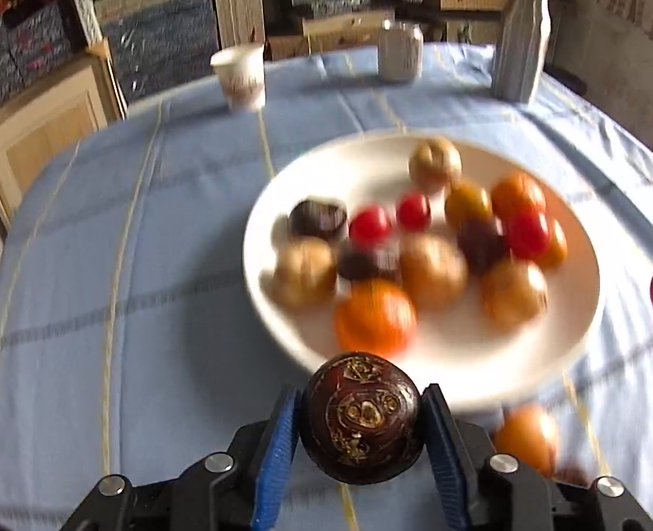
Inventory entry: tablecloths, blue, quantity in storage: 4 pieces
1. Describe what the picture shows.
A robot gripper is in front of a table with a blue cloth, where a white plate holds assorted round fruit-like items, with a paper cup and a can farther back.
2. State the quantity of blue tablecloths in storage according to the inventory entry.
The entry lists 4 pieces.
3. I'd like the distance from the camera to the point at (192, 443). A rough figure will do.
20 cm.
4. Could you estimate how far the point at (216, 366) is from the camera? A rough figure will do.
23 cm.
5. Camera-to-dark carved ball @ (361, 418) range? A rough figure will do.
10 cm.
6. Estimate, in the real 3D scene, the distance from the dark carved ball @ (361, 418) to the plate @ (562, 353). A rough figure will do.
15 cm.
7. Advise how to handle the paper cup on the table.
Grip it lightly to avoid crushing.
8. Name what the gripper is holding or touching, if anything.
A dark brown ball with ornate markings.
